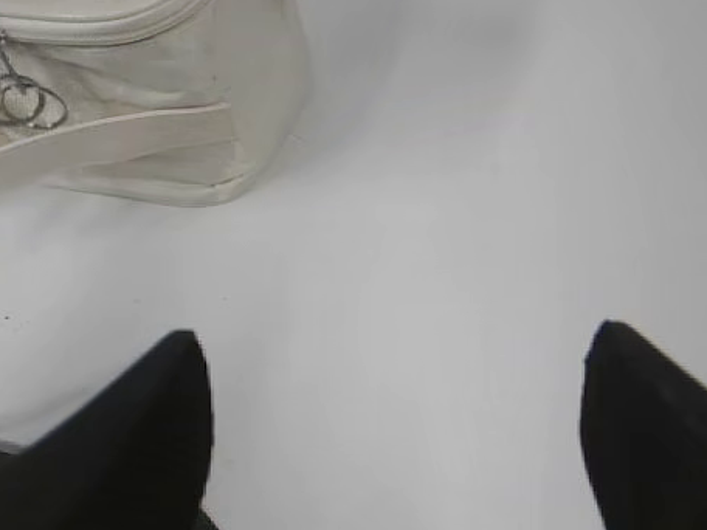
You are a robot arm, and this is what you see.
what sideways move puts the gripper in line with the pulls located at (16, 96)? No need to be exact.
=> Left 17 centimetres.
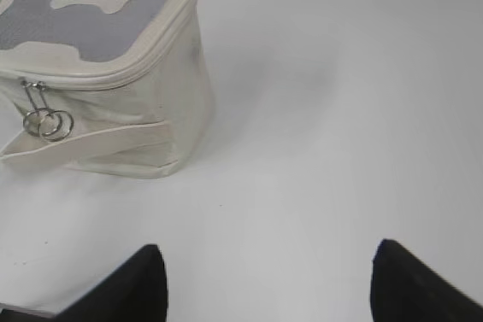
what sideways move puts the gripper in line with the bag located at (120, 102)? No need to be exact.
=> Left 11 centimetres.
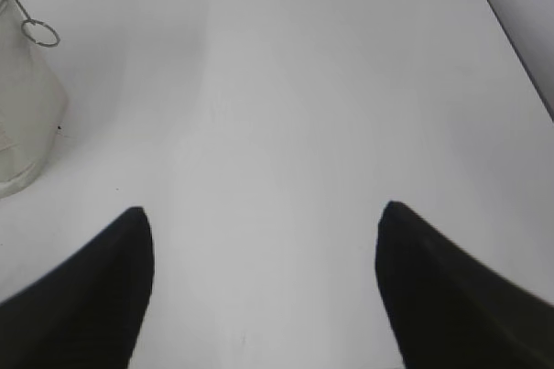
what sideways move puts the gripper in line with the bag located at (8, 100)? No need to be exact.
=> Left 18 centimetres.
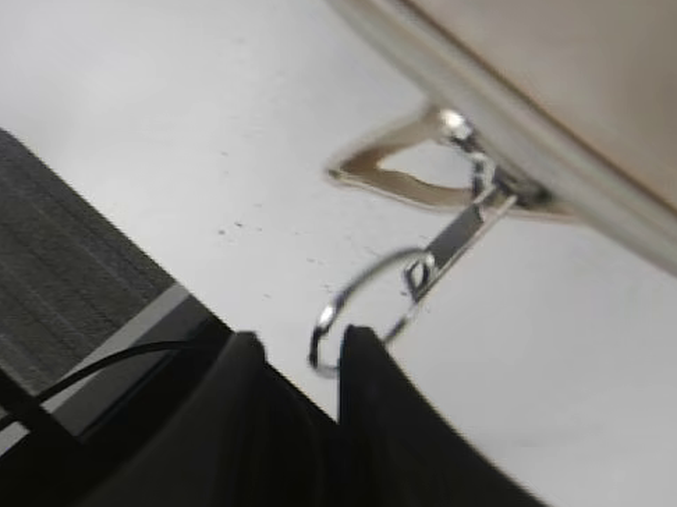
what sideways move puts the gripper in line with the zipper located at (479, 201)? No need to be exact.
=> Right 7 centimetres.
